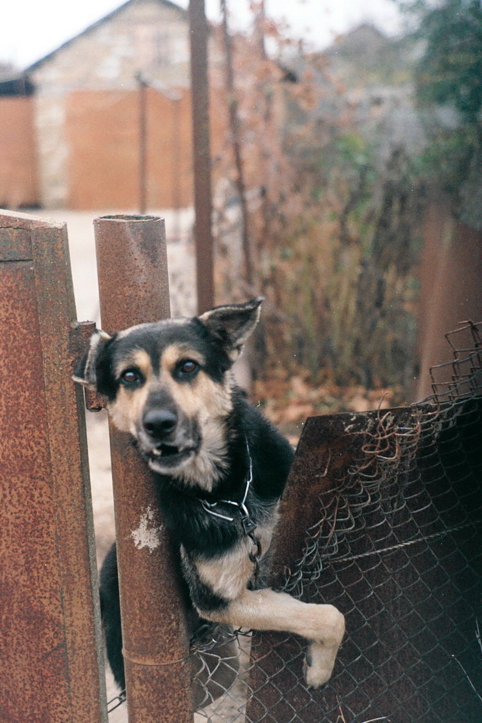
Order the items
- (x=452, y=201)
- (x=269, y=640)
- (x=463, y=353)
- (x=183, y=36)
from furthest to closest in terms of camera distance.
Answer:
(x=183, y=36) > (x=452, y=201) > (x=463, y=353) > (x=269, y=640)

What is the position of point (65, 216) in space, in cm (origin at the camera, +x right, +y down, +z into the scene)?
(-568, -471, 2245)

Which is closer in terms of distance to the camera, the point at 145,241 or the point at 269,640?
the point at 145,241

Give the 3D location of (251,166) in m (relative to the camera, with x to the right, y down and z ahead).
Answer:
(0.12, -2.31, 8.23)

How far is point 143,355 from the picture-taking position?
241cm

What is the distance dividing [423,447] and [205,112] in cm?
301

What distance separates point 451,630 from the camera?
8.80 ft

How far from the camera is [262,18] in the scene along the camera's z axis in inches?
307

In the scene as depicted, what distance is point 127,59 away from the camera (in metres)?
23.5

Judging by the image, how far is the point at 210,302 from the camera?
483 centimetres

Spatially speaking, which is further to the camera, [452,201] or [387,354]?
[387,354]

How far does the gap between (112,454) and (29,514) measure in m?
0.31

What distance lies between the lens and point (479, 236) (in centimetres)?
482

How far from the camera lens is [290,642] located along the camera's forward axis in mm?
2508

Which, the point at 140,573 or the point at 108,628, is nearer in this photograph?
the point at 140,573

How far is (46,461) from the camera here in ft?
7.02

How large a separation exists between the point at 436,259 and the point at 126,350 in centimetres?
462

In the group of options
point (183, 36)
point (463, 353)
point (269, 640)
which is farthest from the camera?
point (183, 36)

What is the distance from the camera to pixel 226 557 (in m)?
2.46

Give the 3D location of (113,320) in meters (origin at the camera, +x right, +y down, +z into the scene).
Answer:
(-0.40, -0.13, 2.17)

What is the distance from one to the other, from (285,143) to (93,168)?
52.1 feet

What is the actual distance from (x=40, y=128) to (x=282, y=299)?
1911 centimetres

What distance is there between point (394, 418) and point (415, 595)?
2.48 ft
